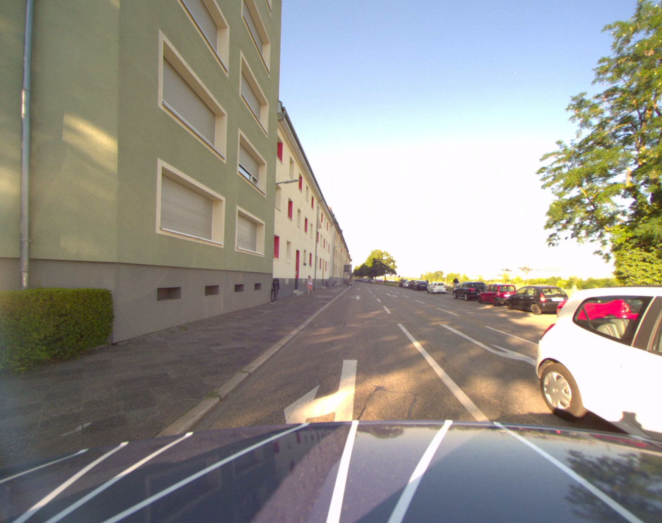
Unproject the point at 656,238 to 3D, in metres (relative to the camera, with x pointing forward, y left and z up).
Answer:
(12.45, -16.29, 1.17)

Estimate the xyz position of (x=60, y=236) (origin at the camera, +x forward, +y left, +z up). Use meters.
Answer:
(5.37, 4.71, 0.40)

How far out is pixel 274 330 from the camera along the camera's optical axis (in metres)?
8.62

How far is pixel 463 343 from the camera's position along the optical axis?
6645mm

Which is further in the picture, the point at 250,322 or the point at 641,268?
the point at 641,268

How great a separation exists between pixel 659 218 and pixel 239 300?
67.0 feet

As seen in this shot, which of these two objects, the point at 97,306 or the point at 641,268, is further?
the point at 641,268

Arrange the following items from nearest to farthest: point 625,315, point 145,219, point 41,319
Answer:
1. point 625,315
2. point 41,319
3. point 145,219

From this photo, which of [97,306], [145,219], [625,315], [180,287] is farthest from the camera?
[180,287]

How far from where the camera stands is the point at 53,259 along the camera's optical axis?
5.33m

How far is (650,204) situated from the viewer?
13469 mm

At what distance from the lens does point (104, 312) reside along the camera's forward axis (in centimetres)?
531

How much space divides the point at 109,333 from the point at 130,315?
58cm

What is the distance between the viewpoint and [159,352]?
588 cm

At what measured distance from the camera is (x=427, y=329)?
8.62 metres

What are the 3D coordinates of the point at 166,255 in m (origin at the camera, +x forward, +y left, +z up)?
(7.22, 3.97, 0.11)

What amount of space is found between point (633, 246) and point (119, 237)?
871 inches

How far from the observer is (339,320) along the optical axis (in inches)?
419

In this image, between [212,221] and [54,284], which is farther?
[212,221]

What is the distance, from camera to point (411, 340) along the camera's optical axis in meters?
6.99

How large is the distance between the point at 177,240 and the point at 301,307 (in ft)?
25.7

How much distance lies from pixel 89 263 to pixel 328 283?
118 ft

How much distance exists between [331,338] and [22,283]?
5929 mm
